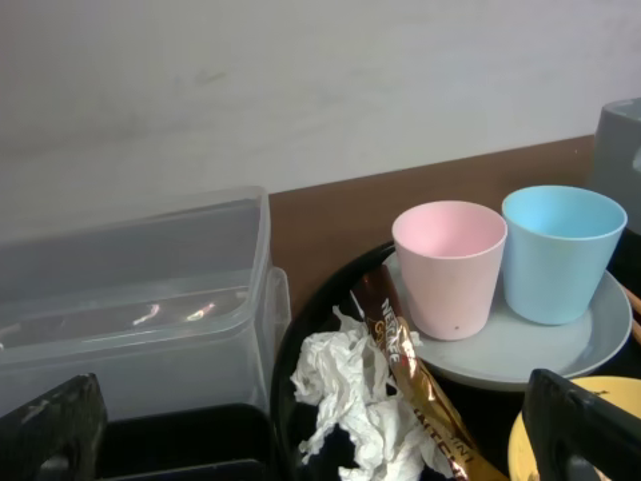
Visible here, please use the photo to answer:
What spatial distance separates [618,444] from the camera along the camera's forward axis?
6.7 cm

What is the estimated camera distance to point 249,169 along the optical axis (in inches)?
23.83

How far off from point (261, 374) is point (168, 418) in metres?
0.06

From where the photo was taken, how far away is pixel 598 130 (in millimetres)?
449

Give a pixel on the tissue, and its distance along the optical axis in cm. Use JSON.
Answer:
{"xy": [343, 393], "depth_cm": 26.5}

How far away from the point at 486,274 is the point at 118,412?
24.8 cm

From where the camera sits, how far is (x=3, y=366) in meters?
0.23

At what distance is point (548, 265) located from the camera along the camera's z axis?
29.0cm

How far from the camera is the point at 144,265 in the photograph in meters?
0.42

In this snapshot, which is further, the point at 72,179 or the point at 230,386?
the point at 72,179

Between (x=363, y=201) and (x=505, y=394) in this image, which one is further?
(x=363, y=201)

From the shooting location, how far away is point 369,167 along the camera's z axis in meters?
0.63

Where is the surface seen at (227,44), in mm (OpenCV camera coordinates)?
(-114, -240, 530)

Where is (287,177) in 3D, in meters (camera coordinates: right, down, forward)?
(-0.047, -0.090, 0.619)

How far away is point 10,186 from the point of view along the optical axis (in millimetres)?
572

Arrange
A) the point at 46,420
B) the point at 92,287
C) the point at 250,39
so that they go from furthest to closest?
the point at 250,39
the point at 92,287
the point at 46,420

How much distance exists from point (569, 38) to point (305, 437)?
2.001ft

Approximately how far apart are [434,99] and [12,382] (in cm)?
55.6
